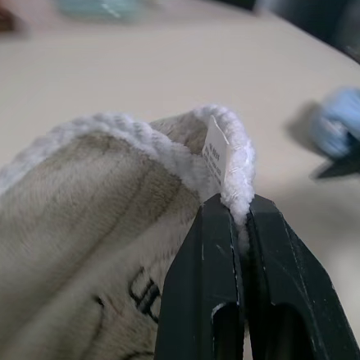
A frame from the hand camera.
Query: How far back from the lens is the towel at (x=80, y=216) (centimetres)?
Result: 13.1 centimetres
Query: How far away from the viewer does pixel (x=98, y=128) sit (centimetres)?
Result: 13.0 centimetres
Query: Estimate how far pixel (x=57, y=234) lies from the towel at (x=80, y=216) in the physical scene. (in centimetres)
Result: 1.2 centimetres
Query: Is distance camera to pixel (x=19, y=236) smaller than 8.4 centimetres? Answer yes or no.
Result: No
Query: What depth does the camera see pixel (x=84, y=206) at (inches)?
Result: 5.1 inches
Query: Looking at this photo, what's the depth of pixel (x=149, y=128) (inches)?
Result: 5.0 inches
